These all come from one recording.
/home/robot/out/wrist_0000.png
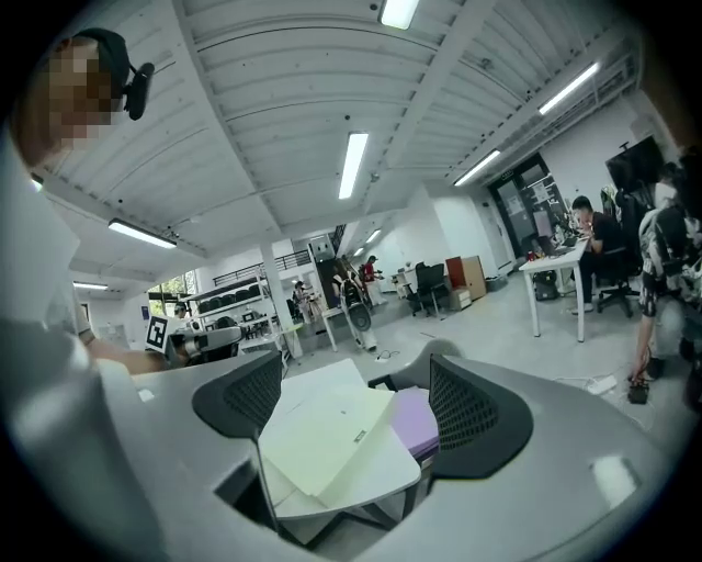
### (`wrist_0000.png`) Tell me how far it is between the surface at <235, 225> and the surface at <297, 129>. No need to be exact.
2.3 meters

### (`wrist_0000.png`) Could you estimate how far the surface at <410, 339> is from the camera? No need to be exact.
2.5 meters

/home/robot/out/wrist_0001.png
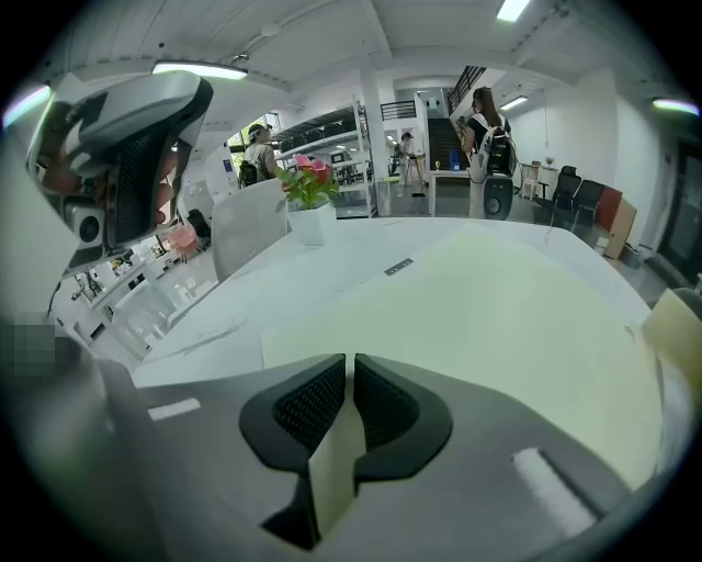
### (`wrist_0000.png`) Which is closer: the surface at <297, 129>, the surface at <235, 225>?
the surface at <297, 129>

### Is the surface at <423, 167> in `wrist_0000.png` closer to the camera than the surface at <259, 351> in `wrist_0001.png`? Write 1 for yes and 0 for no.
0

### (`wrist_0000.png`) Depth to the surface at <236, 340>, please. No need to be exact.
0.2 meters

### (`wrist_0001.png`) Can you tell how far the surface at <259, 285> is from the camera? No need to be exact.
0.2 meters

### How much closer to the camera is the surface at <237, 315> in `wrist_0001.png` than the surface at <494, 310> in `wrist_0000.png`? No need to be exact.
2.0 meters

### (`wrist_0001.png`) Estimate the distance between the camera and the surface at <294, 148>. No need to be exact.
2.4 meters

